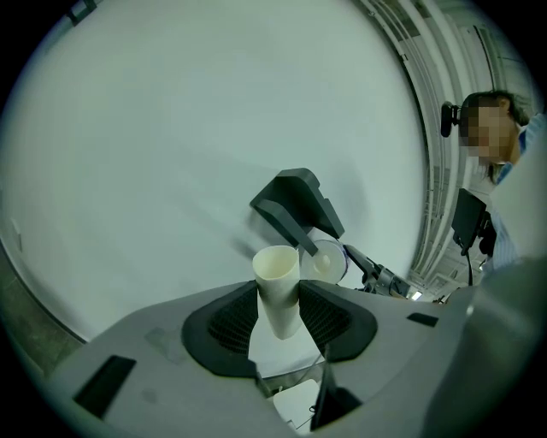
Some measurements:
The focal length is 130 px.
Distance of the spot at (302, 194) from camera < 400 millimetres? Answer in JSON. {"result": true}
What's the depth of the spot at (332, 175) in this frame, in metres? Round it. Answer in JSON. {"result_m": 0.32}
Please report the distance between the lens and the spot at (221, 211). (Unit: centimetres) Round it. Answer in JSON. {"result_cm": 23}
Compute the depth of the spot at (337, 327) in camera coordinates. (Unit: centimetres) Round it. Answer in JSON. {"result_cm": 6}
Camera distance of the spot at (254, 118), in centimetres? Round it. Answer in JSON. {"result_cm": 21}
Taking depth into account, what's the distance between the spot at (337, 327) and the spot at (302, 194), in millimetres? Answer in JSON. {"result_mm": 207}
